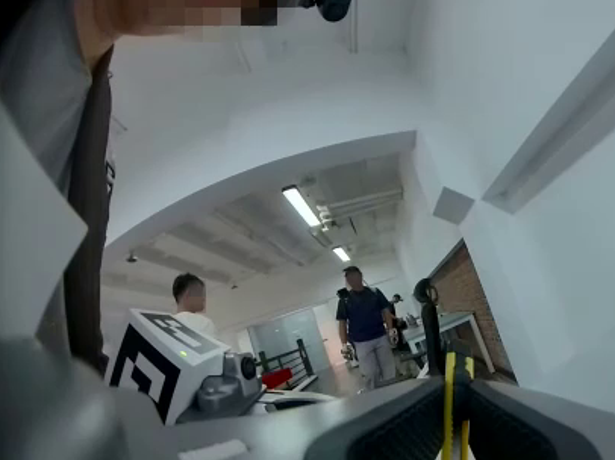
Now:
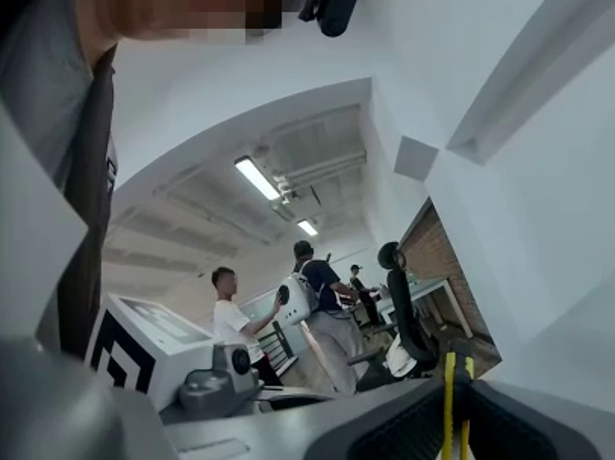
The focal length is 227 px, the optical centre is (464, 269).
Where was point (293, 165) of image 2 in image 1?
[335, 197]
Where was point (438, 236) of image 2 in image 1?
[468, 273]
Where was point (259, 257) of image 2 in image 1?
[292, 277]
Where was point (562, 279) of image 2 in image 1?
[581, 319]
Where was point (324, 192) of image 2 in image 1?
[361, 223]
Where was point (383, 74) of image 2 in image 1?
[427, 129]
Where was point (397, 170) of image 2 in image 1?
[436, 214]
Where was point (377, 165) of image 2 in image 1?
[414, 204]
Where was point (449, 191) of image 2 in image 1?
[481, 235]
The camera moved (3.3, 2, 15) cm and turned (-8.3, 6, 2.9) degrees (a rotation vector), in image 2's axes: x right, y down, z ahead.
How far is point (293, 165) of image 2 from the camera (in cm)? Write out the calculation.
Match in image 1: (335, 197)
Lens distortion: too large to triangulate
Estimated depth ≈ 271.4 cm
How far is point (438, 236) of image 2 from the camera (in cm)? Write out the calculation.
Match in image 1: (468, 273)
Lens distortion: small
With the camera's turn undone = (468, 273) rotated by (8.3, -6, -2.9) degrees = (443, 240)
Parallax in x = 443 − 438 = 5 px, too small to triangulate
Estimated depth ≈ 223.0 cm
